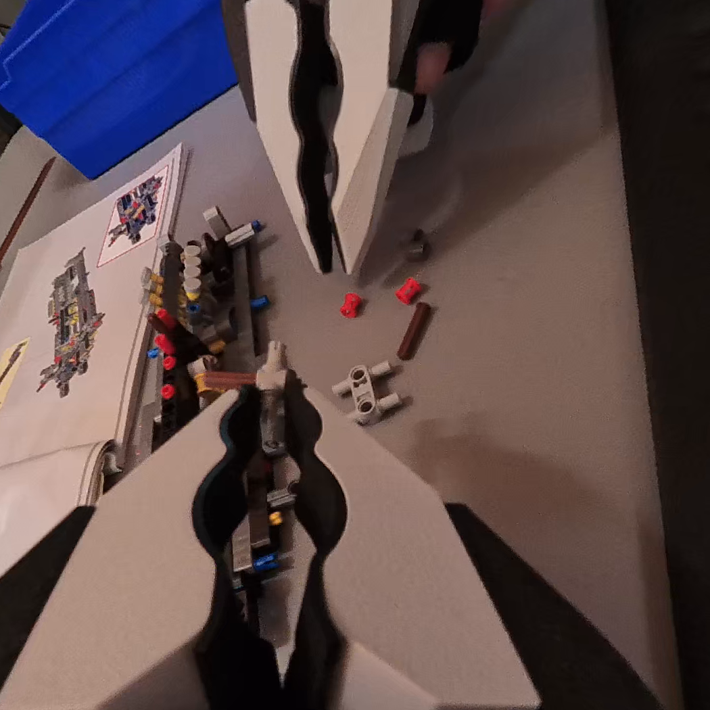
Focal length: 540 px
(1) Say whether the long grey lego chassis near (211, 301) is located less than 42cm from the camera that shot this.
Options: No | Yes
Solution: Yes
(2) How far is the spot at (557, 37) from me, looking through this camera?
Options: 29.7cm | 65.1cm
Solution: 29.7cm
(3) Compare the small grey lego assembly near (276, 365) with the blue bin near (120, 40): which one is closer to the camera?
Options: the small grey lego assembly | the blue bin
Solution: the small grey lego assembly
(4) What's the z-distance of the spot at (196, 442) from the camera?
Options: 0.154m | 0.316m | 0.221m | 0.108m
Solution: 0.108m
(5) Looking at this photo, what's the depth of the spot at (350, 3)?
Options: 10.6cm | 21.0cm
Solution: 21.0cm
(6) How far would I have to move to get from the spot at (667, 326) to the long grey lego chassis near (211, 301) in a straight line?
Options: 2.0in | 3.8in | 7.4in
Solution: 7.4in
